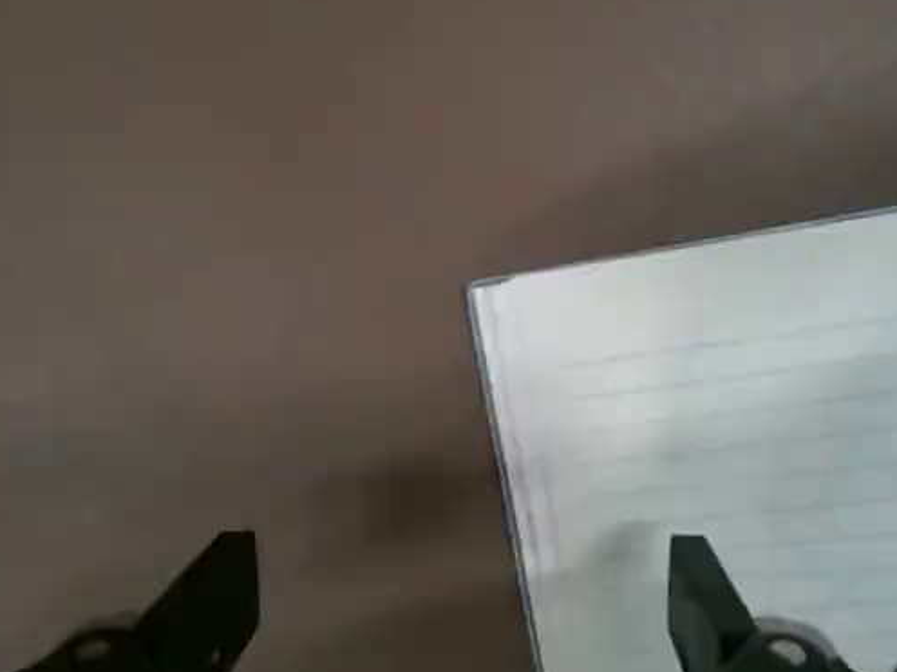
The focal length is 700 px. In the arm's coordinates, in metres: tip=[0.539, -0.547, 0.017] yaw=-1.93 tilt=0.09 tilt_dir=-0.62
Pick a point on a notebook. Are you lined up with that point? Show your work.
Notebook: at (836, 398)
Where the gripper would land: (471, 510)
Offset right in the image ~ 0.087 m
Offset up in the image ~ 0.030 m
Image right, in the arm's axes = (cos(yaw), sin(yaw)) = (cos(-1.93), sin(-1.93)) = (-0.352, -0.936)
Image up, in the arm's axes = (-sin(yaw), cos(yaw)) = (0.936, -0.352)
Move = offset right * image right + offset up * image up = 0.087 * (-0.352, -0.936) + 0.030 * (0.936, -0.352) = (-0.003, -0.092) m
Target = tip + move = (0.539, -0.547) + (-0.003, -0.092) = (0.536, -0.639) m
Length of the move = sqrt((-0.003)**2 + (-0.092)**2) = 0.092 m
Lined up (within 0.02 m)? 0.092 >= 0.02, so no
